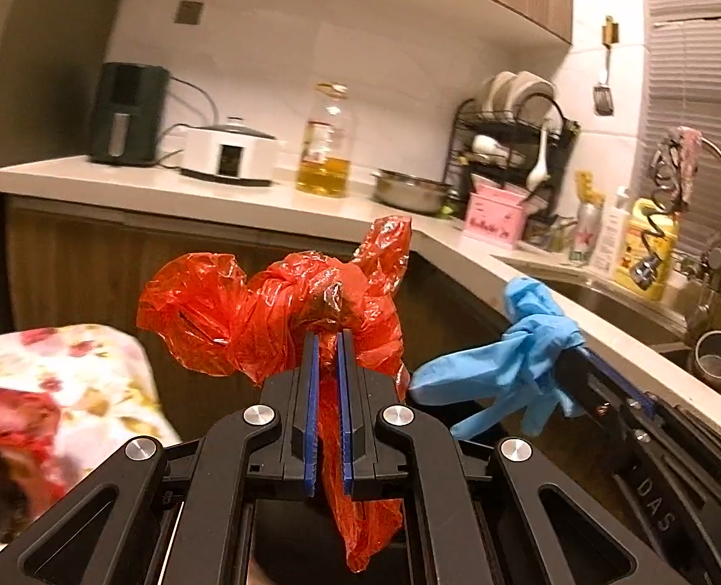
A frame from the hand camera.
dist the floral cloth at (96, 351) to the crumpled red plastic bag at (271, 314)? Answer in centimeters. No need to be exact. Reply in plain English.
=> They're about 39 cm apart.
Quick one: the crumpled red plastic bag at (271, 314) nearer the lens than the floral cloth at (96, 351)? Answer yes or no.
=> Yes
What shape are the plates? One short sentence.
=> The plates are round.
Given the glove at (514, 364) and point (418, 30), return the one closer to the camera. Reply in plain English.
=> Pretty sure it's the glove at (514, 364).
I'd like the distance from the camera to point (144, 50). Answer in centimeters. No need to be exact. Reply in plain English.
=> Maybe 93 cm.
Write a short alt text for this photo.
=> Gripper holding a red plastic bag in a kitchen
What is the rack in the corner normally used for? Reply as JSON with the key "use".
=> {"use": "holding and drying dishes"}
